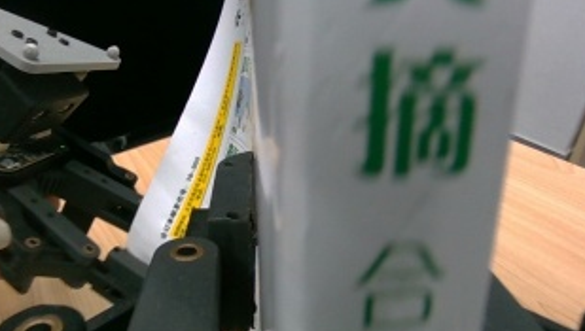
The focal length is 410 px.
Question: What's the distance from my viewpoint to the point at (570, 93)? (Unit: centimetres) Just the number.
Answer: 133.9

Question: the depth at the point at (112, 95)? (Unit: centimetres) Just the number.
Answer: 131.0

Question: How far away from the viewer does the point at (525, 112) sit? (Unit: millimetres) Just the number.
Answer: 1464

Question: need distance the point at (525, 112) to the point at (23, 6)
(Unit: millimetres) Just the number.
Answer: 1581

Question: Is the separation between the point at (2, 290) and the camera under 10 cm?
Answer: no

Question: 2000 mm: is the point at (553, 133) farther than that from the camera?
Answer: no

